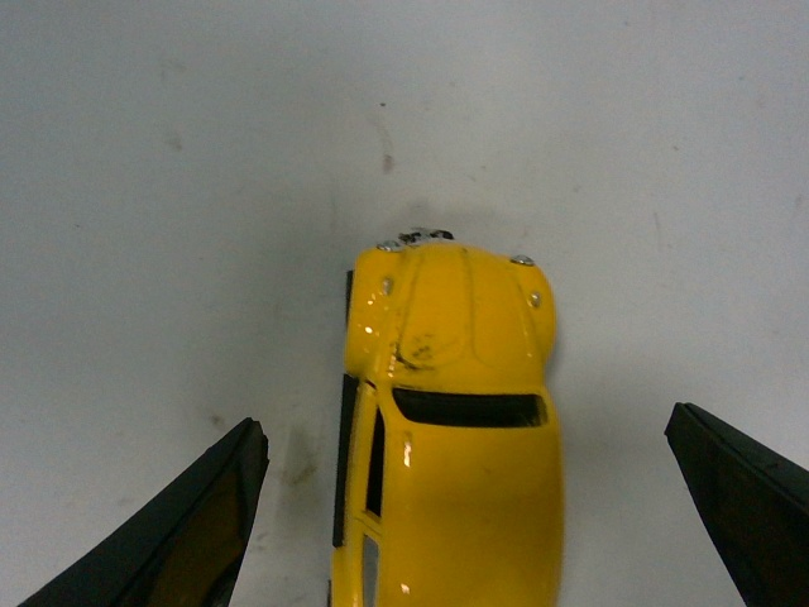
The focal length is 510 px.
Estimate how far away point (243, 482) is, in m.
0.088
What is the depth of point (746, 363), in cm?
16.8
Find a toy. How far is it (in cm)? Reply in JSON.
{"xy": [449, 457], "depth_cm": 9.3}
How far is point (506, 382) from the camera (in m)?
0.103
